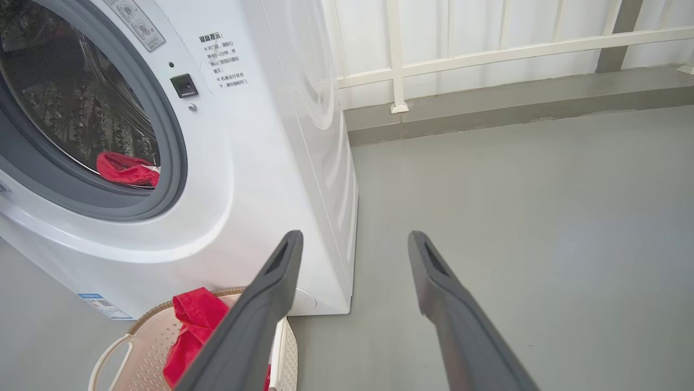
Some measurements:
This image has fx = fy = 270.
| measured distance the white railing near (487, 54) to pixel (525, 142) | 0.357 m |
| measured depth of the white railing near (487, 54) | 0.919 m |
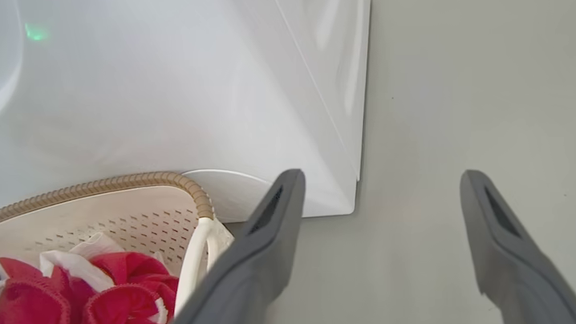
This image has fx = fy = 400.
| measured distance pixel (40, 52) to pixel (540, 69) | 0.453 m |
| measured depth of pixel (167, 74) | 0.247 m |
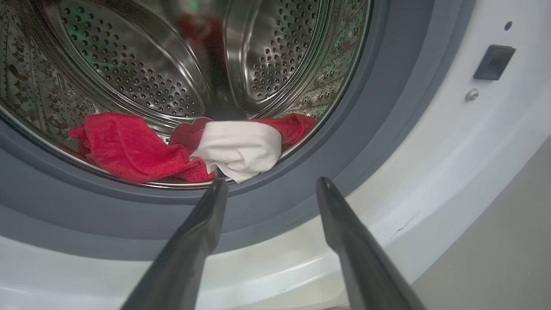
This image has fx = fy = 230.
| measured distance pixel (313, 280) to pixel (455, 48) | 0.201 m |
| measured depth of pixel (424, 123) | 0.135 m |
